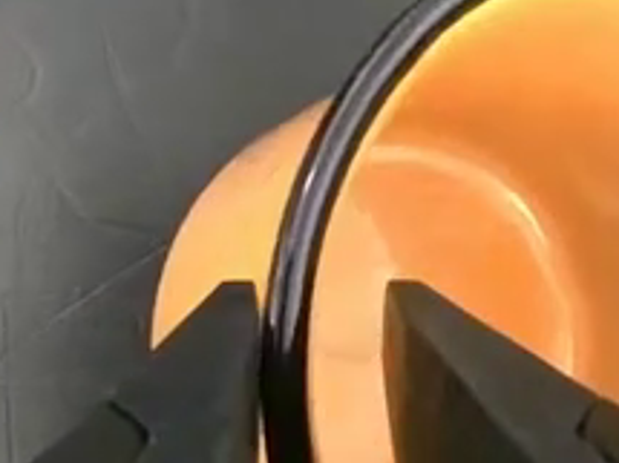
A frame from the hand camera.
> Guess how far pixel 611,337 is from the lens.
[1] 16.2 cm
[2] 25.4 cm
1
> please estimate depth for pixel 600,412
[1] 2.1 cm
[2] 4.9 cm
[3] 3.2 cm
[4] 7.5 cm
4
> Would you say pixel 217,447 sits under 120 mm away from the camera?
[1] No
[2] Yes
2
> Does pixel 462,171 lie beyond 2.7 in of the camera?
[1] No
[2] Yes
2
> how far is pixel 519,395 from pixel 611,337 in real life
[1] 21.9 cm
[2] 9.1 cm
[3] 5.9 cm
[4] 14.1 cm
2
